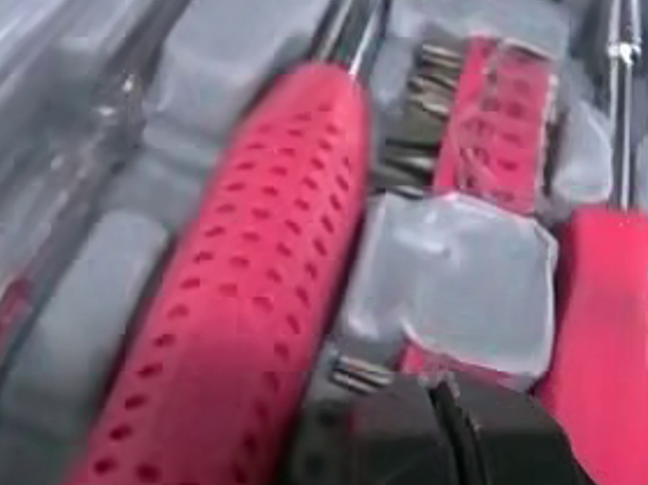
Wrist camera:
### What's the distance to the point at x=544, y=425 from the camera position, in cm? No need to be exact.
8 cm.

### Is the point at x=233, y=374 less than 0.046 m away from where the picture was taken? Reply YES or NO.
NO.

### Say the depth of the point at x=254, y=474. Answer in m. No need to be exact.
0.10 m.

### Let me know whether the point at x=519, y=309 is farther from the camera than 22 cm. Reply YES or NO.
NO.

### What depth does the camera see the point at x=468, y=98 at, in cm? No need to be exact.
16 cm.

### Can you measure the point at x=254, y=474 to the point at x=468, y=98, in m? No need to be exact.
0.08 m.

